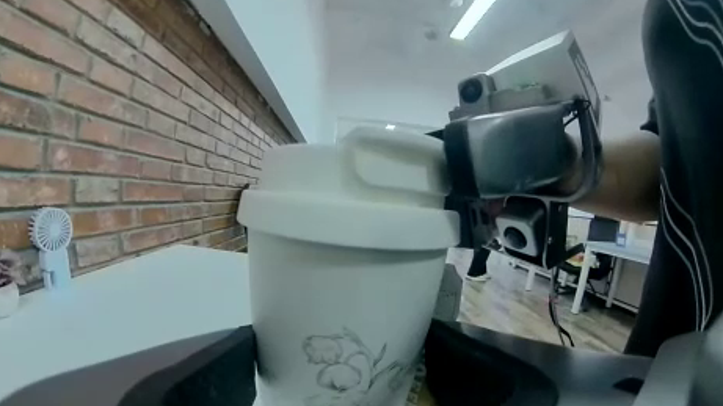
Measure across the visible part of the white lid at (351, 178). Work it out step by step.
Actual size ≈ 2.7 cm
Edge pixels: (347, 245), (355, 129)
Size in the image = √((355 − 347)² + (245 − 129)²) = 116 px
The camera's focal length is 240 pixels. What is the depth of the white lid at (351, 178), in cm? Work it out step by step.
Distance = focal length × actual size ÷ size in the image = 240 × 2.7 ÷ 116 = 5.6 cm
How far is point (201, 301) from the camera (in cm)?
33.2
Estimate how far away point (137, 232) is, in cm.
46.2
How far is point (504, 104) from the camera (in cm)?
12.2
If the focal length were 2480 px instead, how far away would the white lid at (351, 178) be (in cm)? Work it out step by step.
Distance = focal length × actual size ÷ size in the image = 2480 × 2.7 ÷ 116 = 57.7 cm
